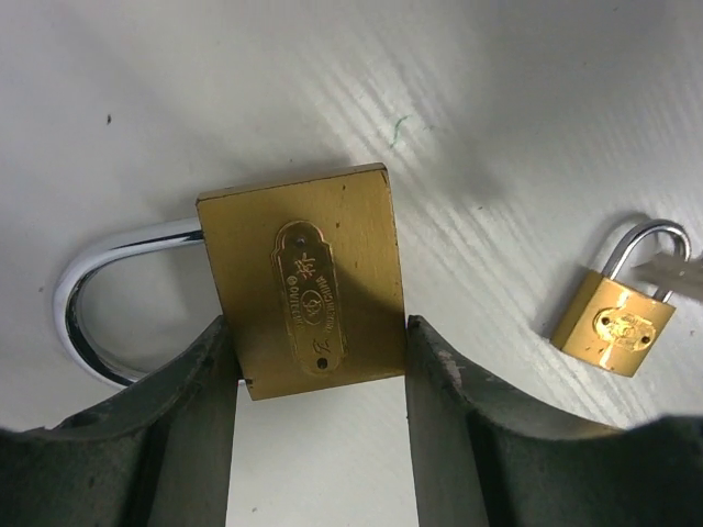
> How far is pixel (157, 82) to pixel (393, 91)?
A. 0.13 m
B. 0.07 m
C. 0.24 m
B.
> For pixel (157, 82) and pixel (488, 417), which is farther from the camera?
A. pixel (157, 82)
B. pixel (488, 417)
A.
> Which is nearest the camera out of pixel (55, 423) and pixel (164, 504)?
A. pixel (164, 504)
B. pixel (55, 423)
A.
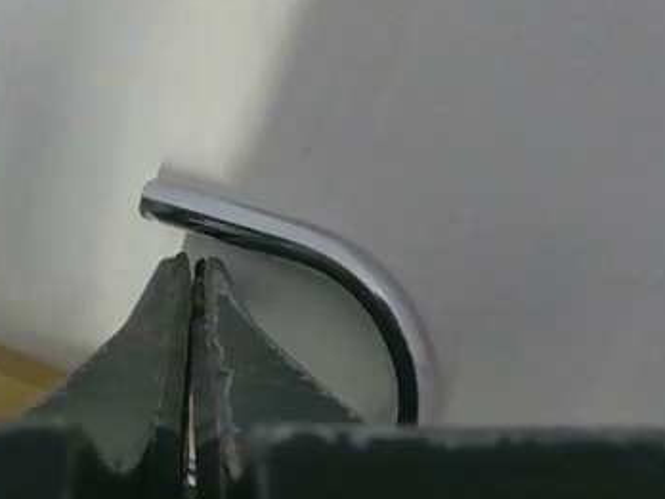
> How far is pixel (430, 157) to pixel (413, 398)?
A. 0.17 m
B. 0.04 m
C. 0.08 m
B.
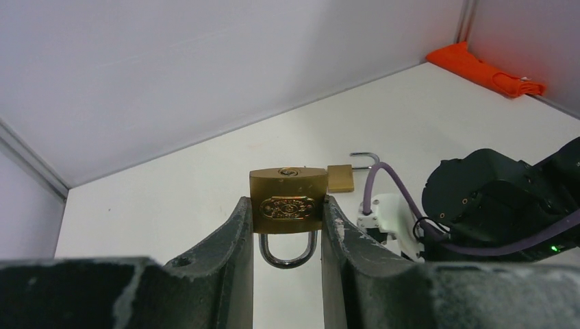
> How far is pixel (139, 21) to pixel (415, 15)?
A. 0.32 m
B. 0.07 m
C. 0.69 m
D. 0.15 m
C.
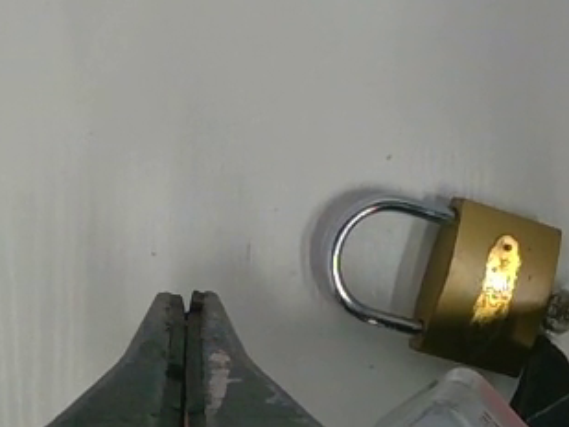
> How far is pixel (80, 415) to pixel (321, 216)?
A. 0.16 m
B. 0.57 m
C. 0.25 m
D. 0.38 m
C.
